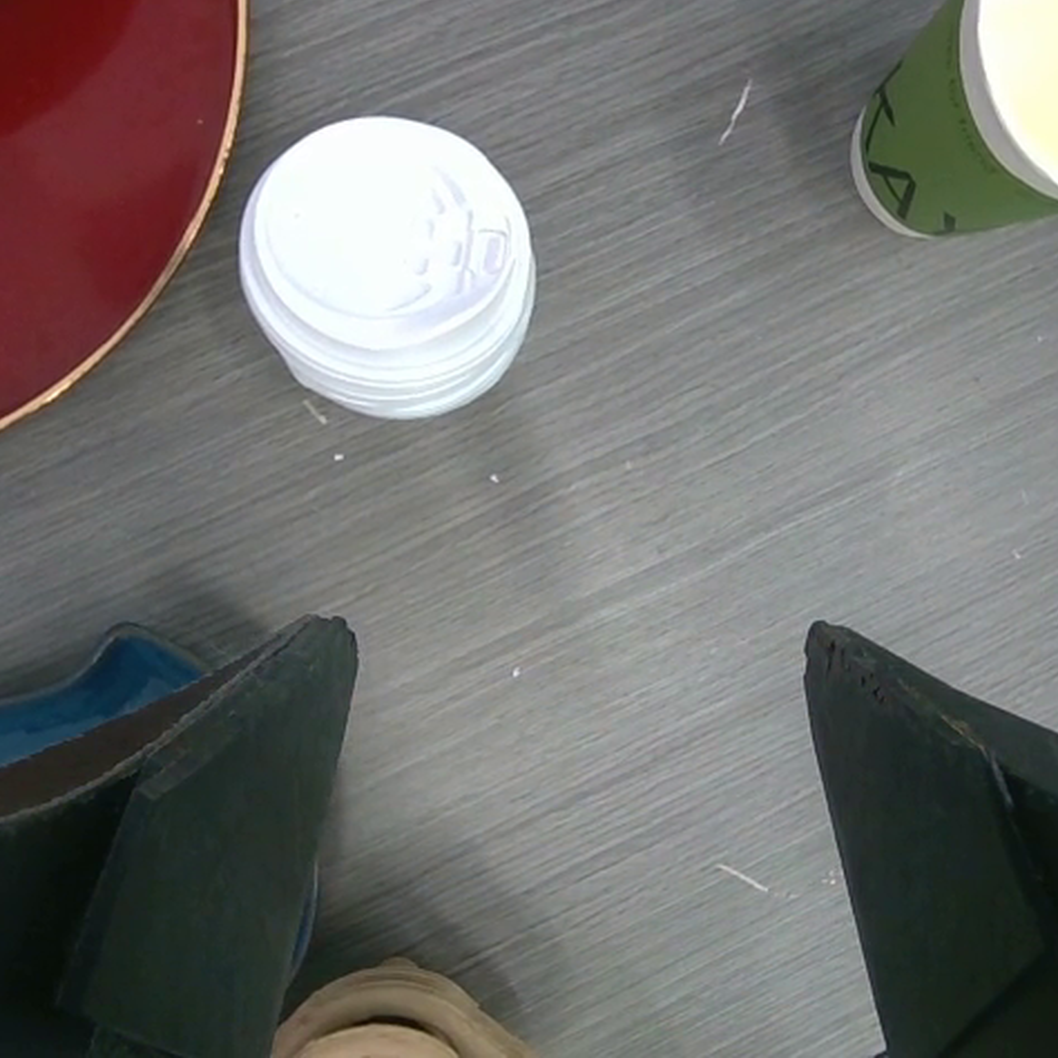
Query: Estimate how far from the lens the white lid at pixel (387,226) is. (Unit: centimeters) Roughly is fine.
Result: 27 cm
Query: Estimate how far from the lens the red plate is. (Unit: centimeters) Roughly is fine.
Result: 29 cm
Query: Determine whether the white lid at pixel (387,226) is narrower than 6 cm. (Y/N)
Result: N
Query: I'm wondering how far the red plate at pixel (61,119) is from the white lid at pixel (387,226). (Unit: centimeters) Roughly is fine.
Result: 12 cm
